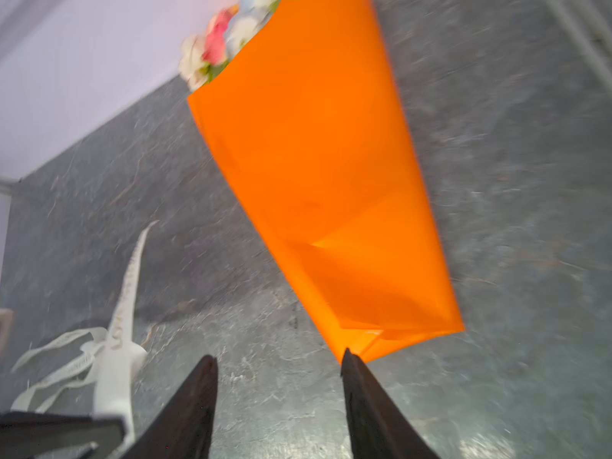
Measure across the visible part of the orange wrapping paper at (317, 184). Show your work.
Actual span ≈ 41.3 cm
Edge pixels: (270, 19), (368, 360)
Span in the image = √((368 − 270)² + (360 − 19)²) = 355 px
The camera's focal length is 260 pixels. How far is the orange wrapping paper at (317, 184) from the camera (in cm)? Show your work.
Distance from the camera = focal length × actual span / span in the image = 260 × 41.3 / 355 = 30.2 cm
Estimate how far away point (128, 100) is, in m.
0.552
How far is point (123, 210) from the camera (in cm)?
49.4
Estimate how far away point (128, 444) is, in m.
0.185
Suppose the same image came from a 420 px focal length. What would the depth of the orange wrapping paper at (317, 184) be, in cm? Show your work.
Distance from the camera = focal length × actual span / span in the image = 420 × 41.3 / 355 = 48.9 cm
